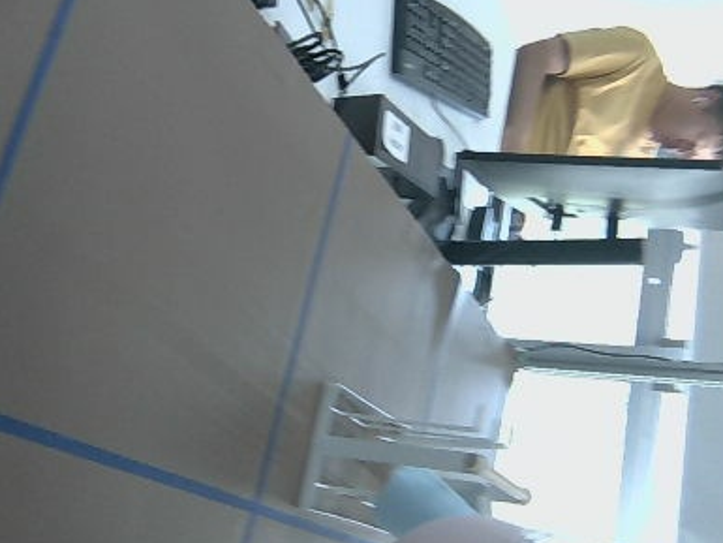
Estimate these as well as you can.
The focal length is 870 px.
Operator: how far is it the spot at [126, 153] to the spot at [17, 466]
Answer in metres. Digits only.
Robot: 0.218
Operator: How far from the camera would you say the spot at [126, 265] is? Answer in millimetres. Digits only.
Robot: 589
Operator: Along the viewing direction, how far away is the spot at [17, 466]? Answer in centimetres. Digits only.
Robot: 50.7
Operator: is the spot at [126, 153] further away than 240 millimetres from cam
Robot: yes
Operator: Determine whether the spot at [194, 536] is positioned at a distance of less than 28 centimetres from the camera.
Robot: no
